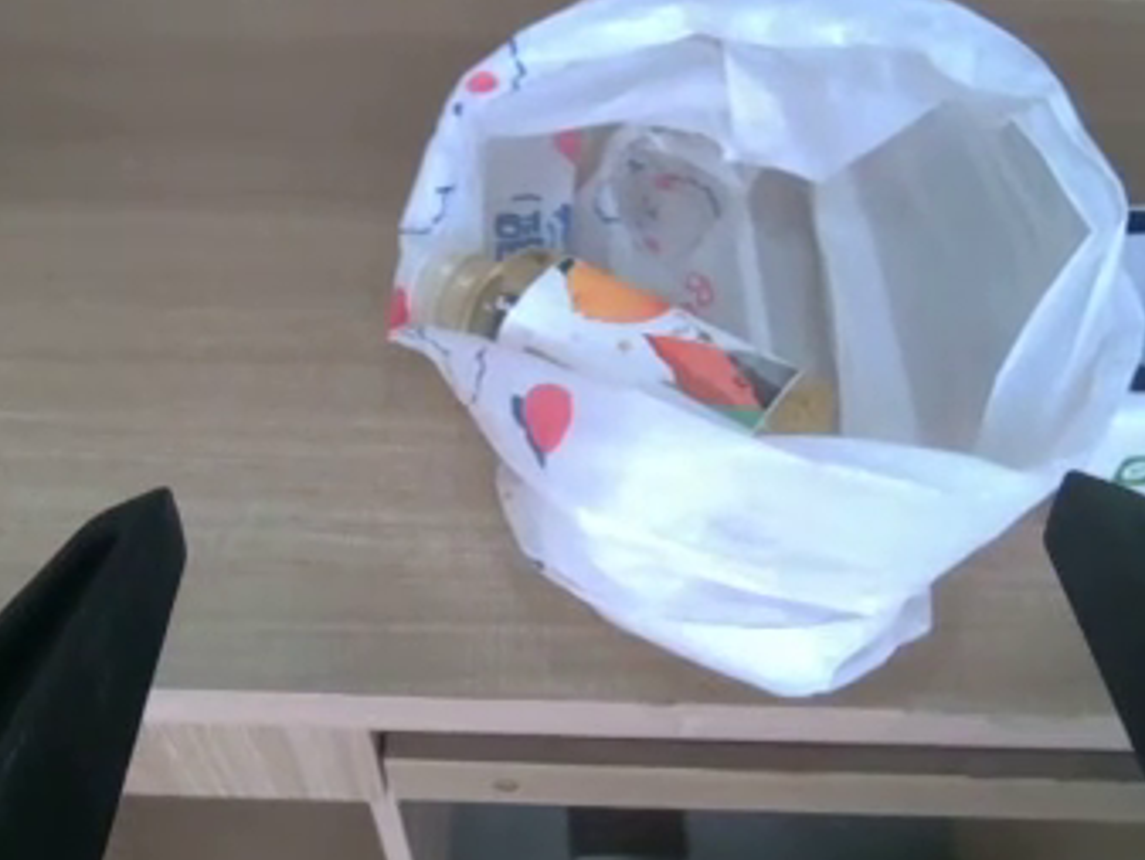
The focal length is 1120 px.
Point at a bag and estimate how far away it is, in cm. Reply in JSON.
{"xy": [766, 134], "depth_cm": 51.3}
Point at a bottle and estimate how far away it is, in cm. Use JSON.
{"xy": [531, 297], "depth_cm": 44.0}
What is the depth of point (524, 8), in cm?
65.5
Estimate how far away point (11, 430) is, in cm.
47.4
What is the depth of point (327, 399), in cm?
48.8
